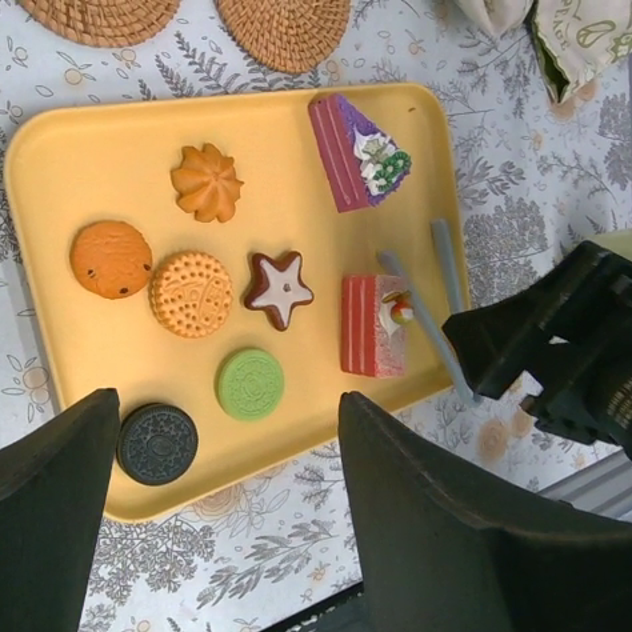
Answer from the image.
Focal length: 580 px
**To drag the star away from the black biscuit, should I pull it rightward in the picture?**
Yes.

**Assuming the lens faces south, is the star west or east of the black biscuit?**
West.

